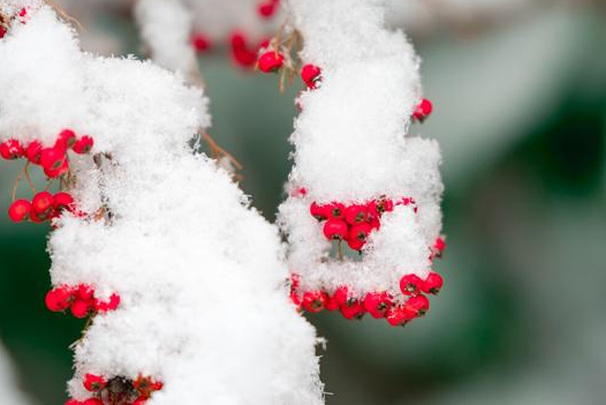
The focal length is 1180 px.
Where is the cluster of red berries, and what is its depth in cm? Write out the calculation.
Position in the image: (372, 300)
Opposite edges: (294, 302), (441, 287)
Size in the image = √((441 - 294)² + (302 - 287)²) = 148 px
Actual size ≈ 4.3 cm
Distance from the camera = focal length · actual size / size in the image = 1180 · 4.3 / 148 = 34.3 cm
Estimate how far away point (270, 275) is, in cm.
33.0
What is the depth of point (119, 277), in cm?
32.8
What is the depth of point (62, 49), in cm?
33.2
